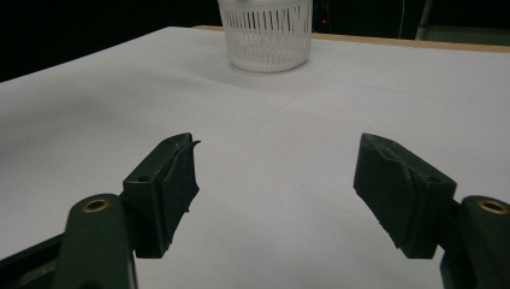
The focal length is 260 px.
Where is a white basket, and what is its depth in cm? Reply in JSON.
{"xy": [266, 24], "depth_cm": 31.7}
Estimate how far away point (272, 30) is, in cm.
32.2
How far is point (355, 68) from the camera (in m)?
0.344
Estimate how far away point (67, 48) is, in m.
0.783
